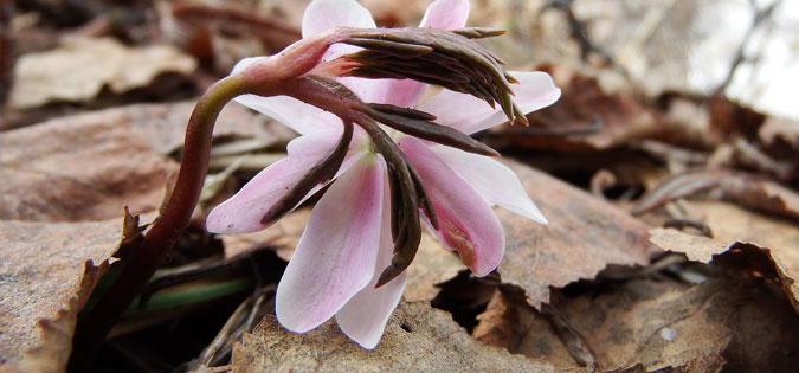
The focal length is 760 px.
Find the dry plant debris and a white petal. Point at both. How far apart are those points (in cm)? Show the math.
Dry plant debris: at (90, 71), depth ~ 16.3 cm
White petal: at (372, 298), depth ~ 7.4 cm
Gap in the image plane ~ 7.3 cm
Depth gap = 16.3 - 7.4 = 8.9 cm
Straight-line distance = sqrt(gap in the image plane**2 + depth gap**2) = sqrt(7.3**2 + 8.9**2) = 11.5 cm
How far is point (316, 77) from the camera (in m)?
0.07
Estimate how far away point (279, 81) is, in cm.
6.8
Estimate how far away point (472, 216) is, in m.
0.08
